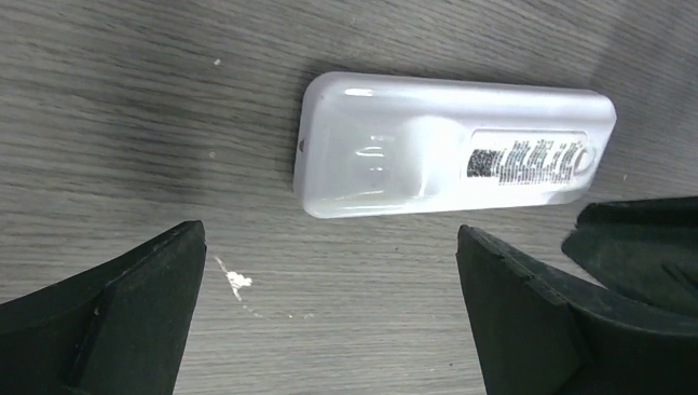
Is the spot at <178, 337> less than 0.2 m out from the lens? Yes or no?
yes
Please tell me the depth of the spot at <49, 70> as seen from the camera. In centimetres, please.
I'd say 12.1 cm.
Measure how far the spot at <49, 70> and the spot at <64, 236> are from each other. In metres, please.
It comes to 0.053 m.
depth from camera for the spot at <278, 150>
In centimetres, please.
The camera is 15.8 cm from the spot at <278, 150>.
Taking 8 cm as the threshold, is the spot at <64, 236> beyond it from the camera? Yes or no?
yes
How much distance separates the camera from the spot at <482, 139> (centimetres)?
The camera is 16.4 cm from the spot at <482, 139>.
